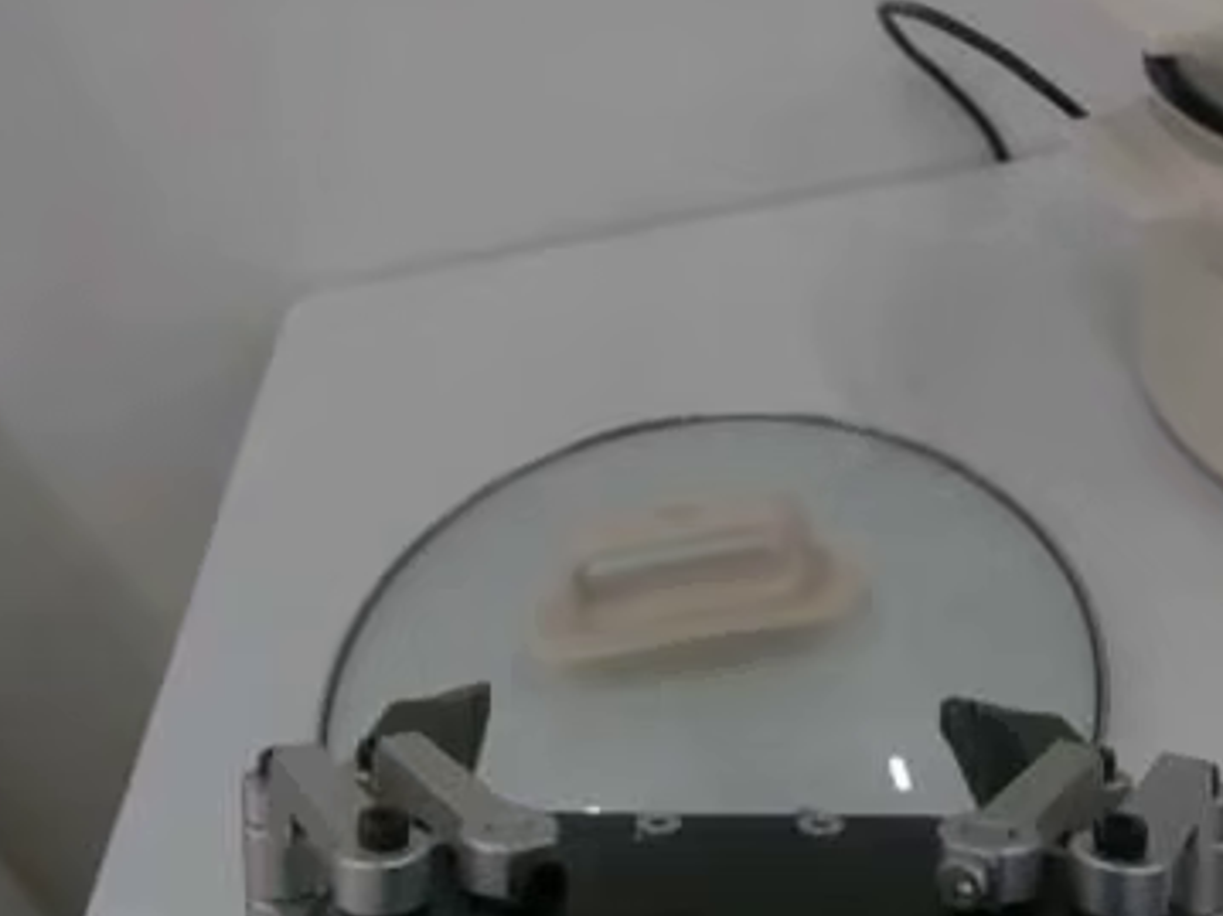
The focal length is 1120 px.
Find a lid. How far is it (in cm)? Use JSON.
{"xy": [727, 594], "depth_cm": 38.8}
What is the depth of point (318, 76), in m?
0.622
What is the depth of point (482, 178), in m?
0.668
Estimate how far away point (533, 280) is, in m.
0.664
